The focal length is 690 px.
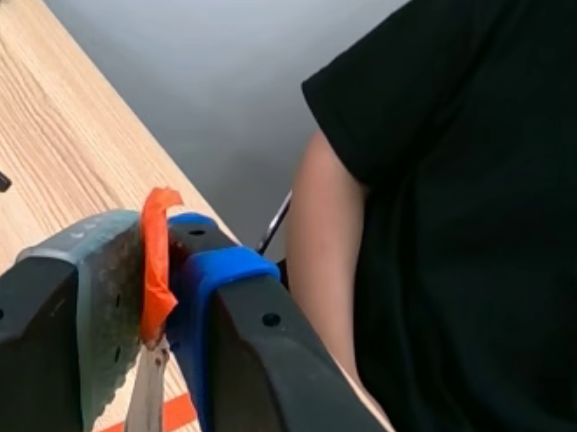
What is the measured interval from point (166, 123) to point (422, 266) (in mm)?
462

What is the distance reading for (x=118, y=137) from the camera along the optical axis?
0.629 metres

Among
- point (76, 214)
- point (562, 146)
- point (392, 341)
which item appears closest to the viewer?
point (76, 214)

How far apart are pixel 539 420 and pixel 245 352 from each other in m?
0.665

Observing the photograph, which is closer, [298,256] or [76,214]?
[76,214]

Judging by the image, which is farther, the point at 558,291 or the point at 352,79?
the point at 352,79

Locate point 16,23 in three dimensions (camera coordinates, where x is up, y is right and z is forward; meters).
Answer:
(0.203, -0.286, 0.695)

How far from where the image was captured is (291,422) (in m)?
0.069

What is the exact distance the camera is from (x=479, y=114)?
0.646 meters

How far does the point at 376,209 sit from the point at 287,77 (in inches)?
11.09

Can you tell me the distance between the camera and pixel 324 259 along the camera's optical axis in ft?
2.377

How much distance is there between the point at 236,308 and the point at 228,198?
980mm

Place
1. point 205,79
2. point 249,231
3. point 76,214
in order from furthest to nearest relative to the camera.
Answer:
point 249,231 > point 205,79 > point 76,214

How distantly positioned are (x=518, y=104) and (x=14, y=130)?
1.460 ft

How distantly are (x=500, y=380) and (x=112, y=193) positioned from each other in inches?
15.84

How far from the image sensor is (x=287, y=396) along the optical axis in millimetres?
73

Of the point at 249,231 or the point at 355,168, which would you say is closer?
the point at 355,168

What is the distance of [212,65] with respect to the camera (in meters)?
0.918

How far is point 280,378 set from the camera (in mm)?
76

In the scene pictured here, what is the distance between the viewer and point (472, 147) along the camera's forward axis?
25.67 inches

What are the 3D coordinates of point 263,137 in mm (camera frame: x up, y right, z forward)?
(114, -38, 994)

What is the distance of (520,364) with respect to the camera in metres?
0.664

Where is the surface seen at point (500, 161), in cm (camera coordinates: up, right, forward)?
(4.9, 19.0, 63.8)
